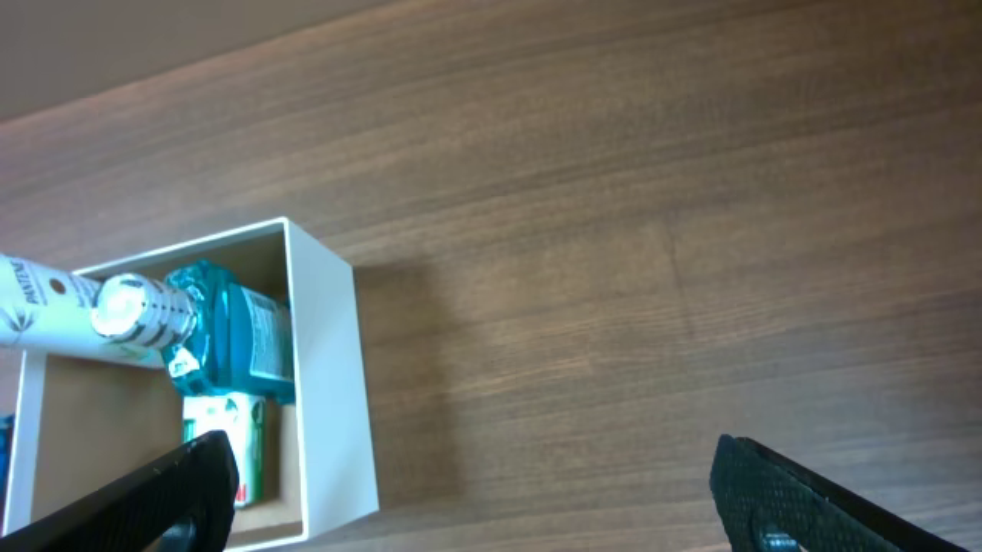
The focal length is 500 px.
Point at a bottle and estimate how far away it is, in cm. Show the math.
Position in the image: (217, 327)
Endpoints: (189, 394), (199, 261)
Apparent size = √((199 - 189)² + (394 - 261)²) = 133 px
Physical size ≈ 7.3 cm
Depth = focal length · physical size / apparent size = 500 · 7.3 / 133 = 27.4 cm
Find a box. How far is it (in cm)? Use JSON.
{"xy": [97, 407], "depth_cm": 35.2}
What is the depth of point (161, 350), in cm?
25.1
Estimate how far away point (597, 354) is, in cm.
35.6
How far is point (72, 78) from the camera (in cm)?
49.6
